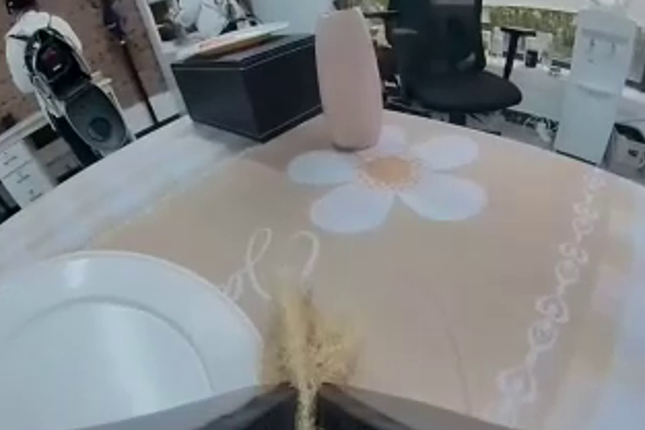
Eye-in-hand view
Question: Find the true width of the pale vase.
Answer: Around 0.053 meters.

